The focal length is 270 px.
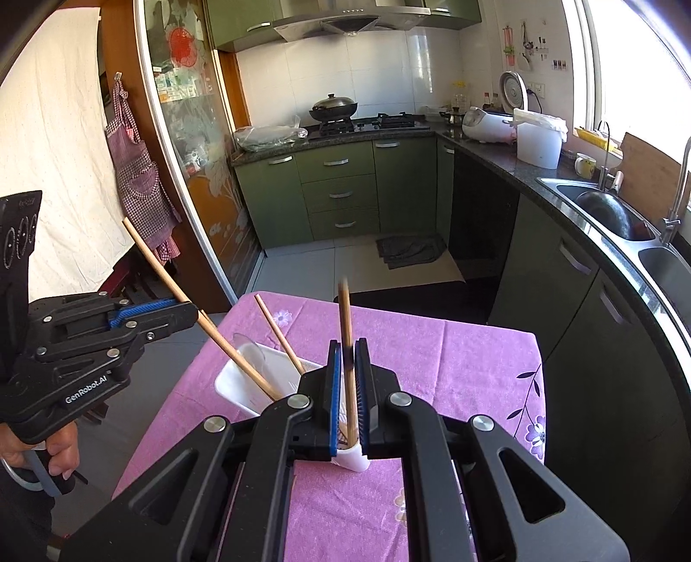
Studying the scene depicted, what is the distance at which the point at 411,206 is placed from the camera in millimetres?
1701

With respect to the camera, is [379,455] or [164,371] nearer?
[379,455]

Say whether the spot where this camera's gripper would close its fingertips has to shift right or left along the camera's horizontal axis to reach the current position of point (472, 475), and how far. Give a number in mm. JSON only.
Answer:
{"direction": "right", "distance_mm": 36}

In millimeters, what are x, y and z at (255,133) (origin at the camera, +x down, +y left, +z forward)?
(-973, 563, 1444)

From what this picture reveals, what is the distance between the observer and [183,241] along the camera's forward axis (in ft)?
3.940

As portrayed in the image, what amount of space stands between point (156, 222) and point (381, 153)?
130.4cm

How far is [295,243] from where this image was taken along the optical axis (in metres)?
1.903

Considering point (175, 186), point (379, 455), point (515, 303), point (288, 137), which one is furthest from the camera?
point (288, 137)

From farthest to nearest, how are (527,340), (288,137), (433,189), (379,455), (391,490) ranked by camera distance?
(433,189) → (288,137) → (527,340) → (391,490) → (379,455)

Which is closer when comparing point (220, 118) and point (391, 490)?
point (391, 490)

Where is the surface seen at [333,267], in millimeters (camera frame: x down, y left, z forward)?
(-122, 67, 1782)

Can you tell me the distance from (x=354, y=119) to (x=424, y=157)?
0.667 metres

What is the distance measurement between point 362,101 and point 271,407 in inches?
84.25

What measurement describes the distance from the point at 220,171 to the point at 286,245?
73.7cm

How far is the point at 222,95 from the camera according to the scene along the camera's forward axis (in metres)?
1.302

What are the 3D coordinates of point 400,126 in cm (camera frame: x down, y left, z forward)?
(-100.7, -36.7, 145.0)

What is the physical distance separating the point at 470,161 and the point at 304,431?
126.2 centimetres

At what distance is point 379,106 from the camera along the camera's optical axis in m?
1.686

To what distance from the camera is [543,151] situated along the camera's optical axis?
0.724 metres

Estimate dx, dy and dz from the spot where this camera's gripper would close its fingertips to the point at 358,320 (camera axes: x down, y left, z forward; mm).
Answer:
(25, -25, 330)

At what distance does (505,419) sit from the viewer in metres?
0.281

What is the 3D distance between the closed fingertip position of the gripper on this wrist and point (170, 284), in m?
0.127

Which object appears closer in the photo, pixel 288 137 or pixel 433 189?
pixel 288 137

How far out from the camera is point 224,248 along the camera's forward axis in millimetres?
1413

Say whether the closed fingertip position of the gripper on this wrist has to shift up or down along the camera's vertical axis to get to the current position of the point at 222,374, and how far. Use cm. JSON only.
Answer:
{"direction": "down", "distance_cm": 4.8}

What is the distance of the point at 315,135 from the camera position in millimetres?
1509

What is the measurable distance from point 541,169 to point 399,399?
1.119m
